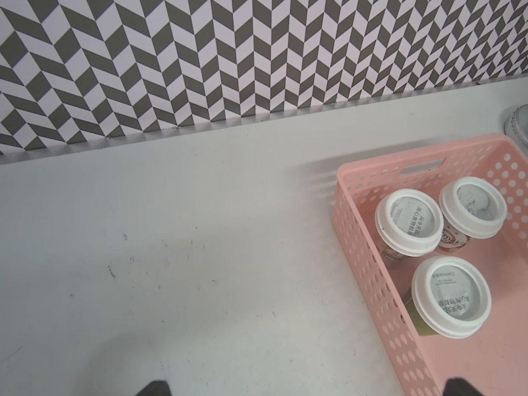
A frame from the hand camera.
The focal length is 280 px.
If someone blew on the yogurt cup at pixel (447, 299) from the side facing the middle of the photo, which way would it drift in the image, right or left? Right
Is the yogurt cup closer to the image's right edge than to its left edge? Yes
